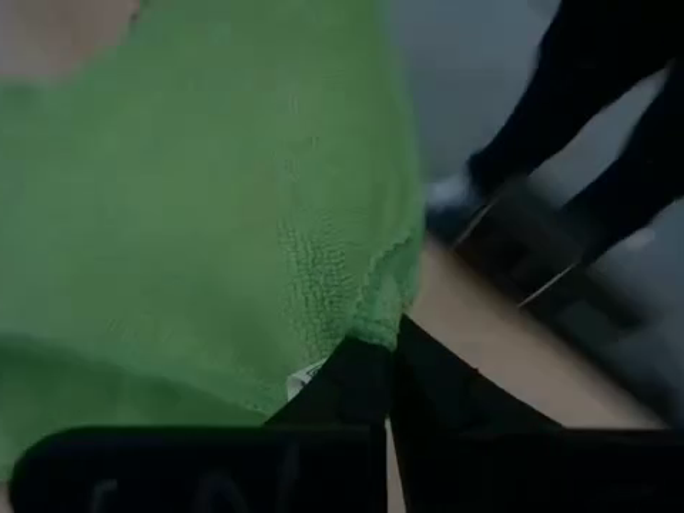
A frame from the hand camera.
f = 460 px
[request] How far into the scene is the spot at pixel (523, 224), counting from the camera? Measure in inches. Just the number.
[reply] 7.3
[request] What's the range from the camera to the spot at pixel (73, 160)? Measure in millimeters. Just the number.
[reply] 216
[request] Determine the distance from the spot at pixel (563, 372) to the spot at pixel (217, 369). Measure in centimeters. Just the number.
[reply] 15.2
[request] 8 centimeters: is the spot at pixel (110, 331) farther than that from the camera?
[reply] Yes
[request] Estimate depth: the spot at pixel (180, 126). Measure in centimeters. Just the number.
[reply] 22.4
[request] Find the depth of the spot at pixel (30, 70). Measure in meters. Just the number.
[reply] 0.249
